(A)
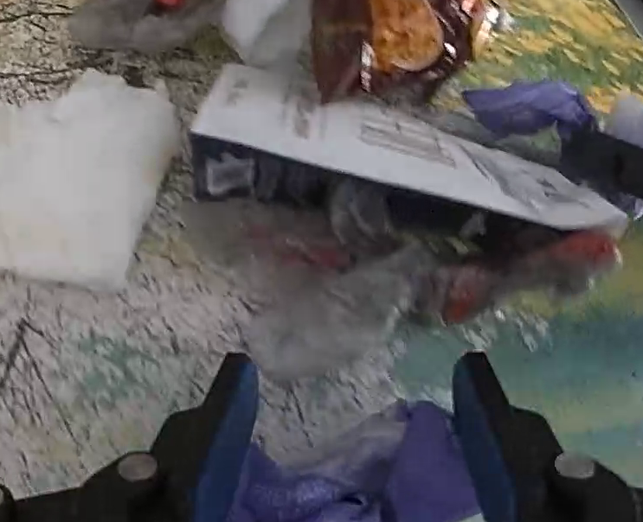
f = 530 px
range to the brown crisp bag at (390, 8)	0.148m
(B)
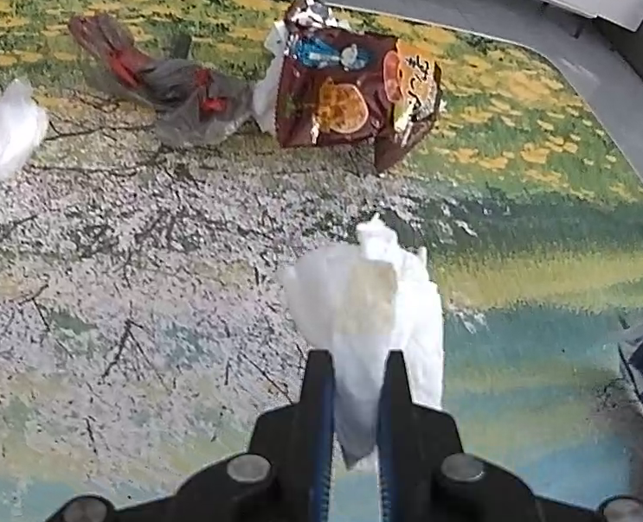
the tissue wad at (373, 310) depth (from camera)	0.112m
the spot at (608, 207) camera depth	0.363m
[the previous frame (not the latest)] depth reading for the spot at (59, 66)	0.161m
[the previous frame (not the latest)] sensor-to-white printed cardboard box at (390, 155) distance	0.141m
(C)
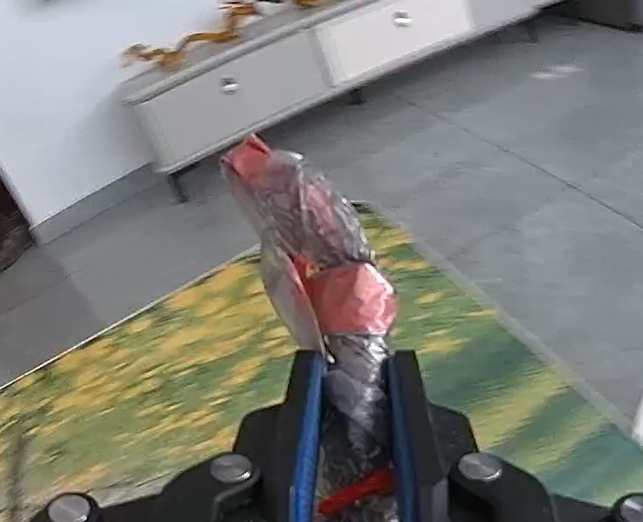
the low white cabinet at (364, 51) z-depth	1.702m
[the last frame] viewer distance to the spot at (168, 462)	0.332m
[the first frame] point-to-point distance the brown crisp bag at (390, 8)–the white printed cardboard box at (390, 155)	0.049m
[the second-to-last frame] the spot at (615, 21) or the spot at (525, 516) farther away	the spot at (615, 21)
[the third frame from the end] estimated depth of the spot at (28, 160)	0.135m
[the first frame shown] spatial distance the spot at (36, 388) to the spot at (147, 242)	0.052m
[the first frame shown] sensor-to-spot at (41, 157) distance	0.137m
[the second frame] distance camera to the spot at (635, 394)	0.259m
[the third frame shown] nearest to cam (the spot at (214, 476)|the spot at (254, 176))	the spot at (214, 476)
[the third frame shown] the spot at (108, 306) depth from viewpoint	1.420m
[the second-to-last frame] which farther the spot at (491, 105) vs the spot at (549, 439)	the spot at (491, 105)
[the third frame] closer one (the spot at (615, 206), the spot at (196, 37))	the spot at (615, 206)
